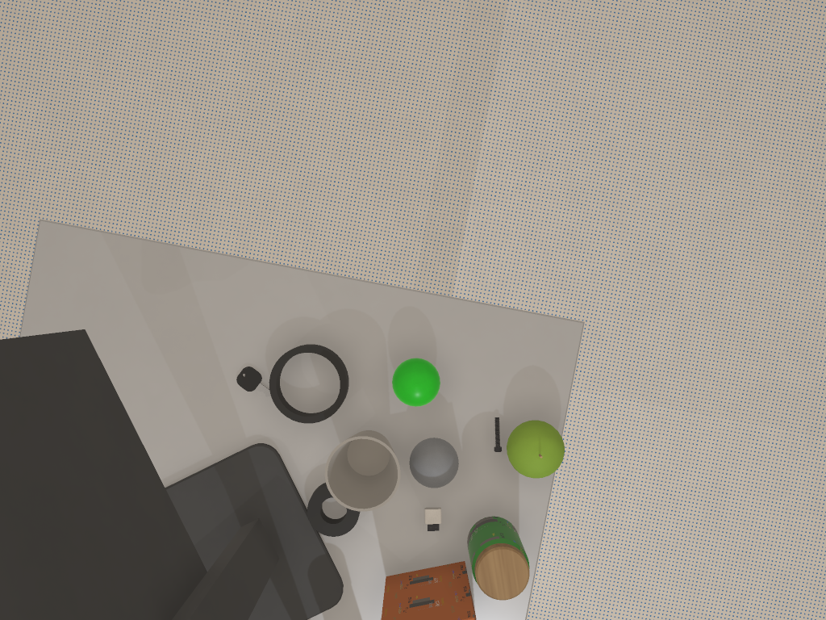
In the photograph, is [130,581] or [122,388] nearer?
[130,581]

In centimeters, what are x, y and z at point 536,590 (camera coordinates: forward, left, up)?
(174.9, -29.2, -66.6)

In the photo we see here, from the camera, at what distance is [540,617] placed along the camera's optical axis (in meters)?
1.751

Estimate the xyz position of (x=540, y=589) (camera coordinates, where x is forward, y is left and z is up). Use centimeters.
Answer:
(174.9, -30.4, -66.4)

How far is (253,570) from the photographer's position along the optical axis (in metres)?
0.797

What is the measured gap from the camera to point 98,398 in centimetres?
70.6

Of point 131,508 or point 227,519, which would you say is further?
point 227,519

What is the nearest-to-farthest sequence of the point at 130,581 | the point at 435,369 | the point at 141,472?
1. the point at 130,581
2. the point at 141,472
3. the point at 435,369

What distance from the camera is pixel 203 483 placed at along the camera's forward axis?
0.888 metres

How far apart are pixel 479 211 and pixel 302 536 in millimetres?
1018

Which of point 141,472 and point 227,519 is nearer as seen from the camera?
point 141,472

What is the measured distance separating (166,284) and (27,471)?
14.78 inches

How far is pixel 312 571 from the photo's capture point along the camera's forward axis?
891 millimetres

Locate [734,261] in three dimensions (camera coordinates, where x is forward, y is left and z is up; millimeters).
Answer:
(1723, -753, 112)

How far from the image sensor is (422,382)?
2.745 ft

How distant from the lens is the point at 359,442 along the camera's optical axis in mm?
891

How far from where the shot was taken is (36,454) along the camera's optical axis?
0.569m

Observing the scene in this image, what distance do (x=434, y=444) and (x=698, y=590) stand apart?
4.005 feet

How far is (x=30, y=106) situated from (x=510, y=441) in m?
1.474

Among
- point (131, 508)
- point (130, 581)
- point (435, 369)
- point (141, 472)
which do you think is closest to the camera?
point (130, 581)

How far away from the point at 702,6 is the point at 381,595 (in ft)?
4.935

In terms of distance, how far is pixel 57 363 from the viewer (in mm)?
663

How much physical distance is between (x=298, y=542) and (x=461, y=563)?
0.200 m
